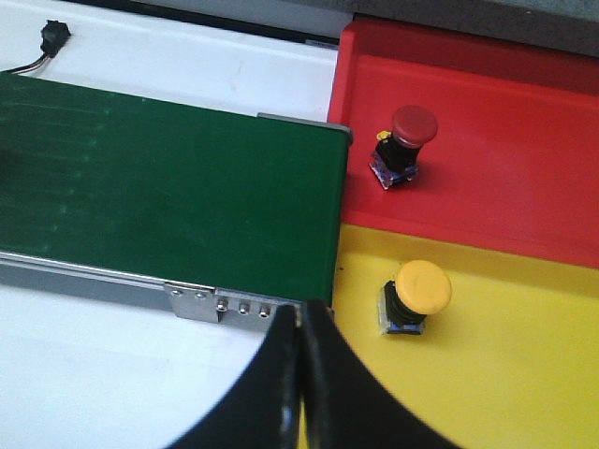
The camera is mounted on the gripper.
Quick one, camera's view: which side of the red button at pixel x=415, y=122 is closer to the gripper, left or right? Left.
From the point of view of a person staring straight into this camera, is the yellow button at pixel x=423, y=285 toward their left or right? Left.
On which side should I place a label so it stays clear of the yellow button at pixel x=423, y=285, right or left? Left.
